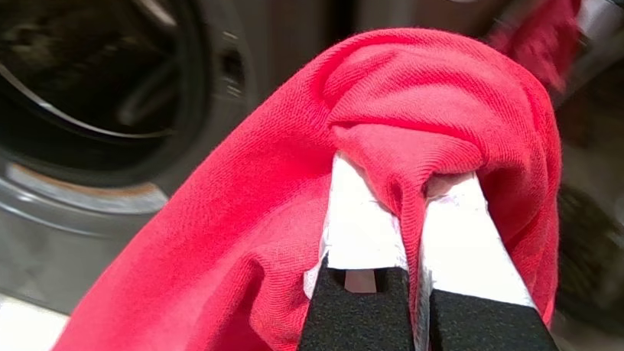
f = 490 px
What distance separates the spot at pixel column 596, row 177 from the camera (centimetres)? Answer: 39.1 cm
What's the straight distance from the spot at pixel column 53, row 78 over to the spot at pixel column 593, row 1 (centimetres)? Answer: 78.9 cm
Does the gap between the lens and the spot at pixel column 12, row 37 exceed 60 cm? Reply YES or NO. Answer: YES
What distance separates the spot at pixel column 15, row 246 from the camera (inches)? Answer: 32.1 in
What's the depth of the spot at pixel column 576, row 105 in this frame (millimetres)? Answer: 355 mm
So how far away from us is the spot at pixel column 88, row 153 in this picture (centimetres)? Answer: 72.6 cm
